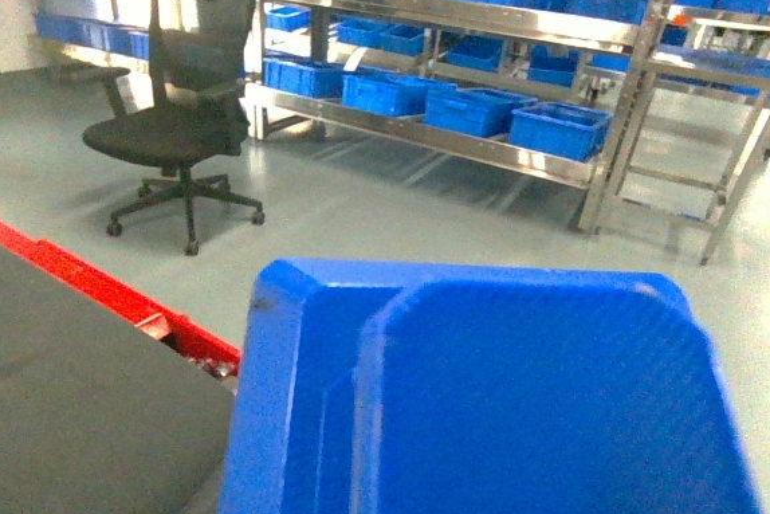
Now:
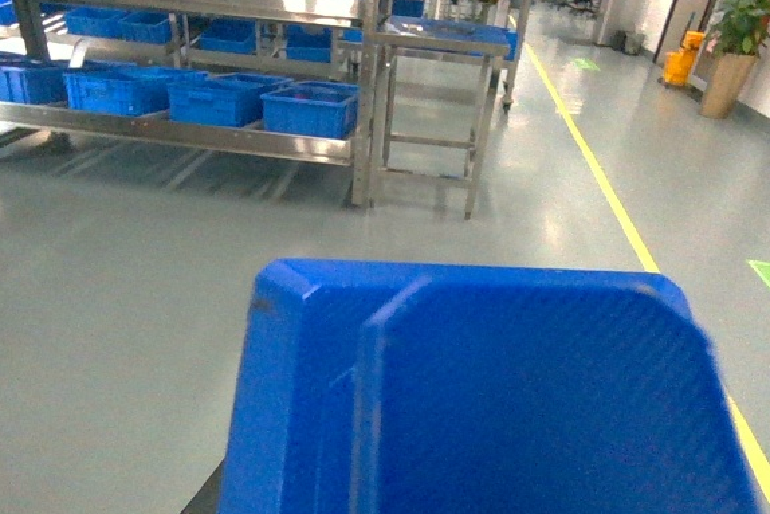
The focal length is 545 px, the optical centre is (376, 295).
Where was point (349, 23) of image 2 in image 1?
[620, 49]
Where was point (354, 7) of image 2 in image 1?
[629, 33]
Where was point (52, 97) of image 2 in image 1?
[330, 93]
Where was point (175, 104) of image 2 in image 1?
[430, 109]
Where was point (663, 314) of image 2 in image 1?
on the gripper
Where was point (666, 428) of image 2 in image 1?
on the gripper
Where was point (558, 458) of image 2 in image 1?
on the gripper
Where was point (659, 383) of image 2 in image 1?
on the gripper
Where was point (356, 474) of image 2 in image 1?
on the gripper
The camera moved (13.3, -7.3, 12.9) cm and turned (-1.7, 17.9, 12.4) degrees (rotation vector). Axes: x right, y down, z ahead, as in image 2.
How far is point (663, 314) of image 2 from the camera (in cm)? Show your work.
Same point in image 1: it moves with the camera, so can't triangulate
Estimated depth ~ 6.4 cm
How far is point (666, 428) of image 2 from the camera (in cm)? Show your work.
Same point in image 1: it moves with the camera, so can't triangulate
Estimated depth ~ 6.4 cm
